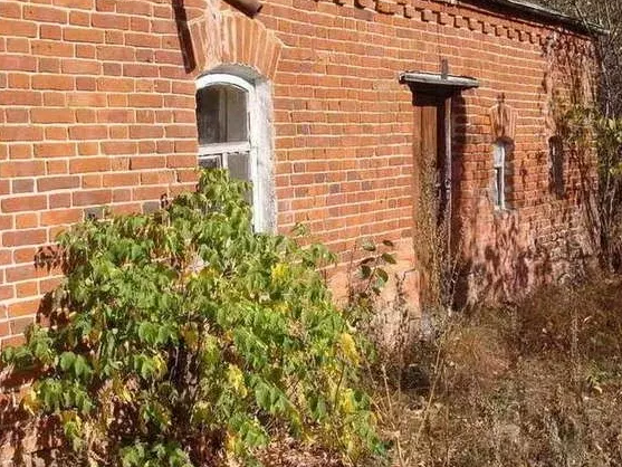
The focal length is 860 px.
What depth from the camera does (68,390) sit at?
4275 millimetres

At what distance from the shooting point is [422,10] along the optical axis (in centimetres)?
770

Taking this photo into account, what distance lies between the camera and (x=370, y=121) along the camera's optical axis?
7.15 meters

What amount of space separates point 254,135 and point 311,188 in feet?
2.30

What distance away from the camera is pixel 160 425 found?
462 cm

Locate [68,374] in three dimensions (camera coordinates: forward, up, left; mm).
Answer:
(4331, -693, 1192)

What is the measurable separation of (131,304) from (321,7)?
3120 mm

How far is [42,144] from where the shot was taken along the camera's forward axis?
4458 millimetres

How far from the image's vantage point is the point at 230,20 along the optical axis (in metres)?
5.53

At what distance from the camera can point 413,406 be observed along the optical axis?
6080 millimetres

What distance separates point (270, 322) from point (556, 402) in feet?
4.76

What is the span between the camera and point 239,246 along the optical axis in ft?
15.2

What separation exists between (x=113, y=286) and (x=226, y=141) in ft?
6.30

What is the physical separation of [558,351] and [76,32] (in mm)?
4613

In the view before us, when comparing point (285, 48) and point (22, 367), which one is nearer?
point (22, 367)

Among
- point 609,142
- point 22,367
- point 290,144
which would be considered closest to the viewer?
point 22,367

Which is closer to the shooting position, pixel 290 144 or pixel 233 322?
pixel 233 322

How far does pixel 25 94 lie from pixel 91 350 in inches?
53.3

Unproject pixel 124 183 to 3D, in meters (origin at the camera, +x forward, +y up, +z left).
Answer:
(4.90, 0.28, 1.05)

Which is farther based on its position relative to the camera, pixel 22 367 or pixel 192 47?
pixel 192 47

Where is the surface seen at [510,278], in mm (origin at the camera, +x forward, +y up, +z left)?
(9410, -494, -2188)

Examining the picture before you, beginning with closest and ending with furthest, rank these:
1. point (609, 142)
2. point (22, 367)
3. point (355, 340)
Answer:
1. point (22, 367)
2. point (355, 340)
3. point (609, 142)

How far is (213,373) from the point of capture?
14.6 ft
